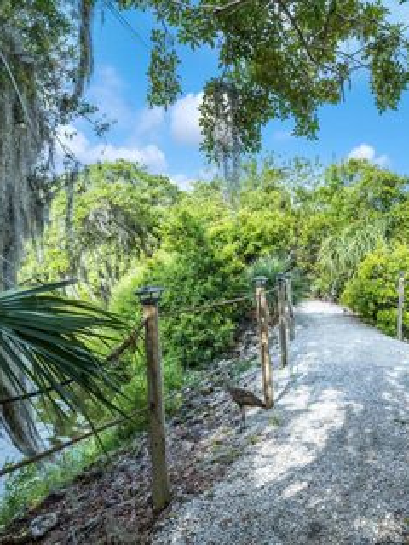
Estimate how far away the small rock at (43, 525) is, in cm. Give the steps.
Edge pixels: (30, 535), (58, 513)
Physical size ≈ 21.0 cm
Apparent size = sqrt((58 - 30)^2 + (535 - 513)^2) = 36 px
Focal length ≈ 470 px
Depth = focal length * physical size / apparent size = 470 * 21.0 / 36 = 274.2 cm
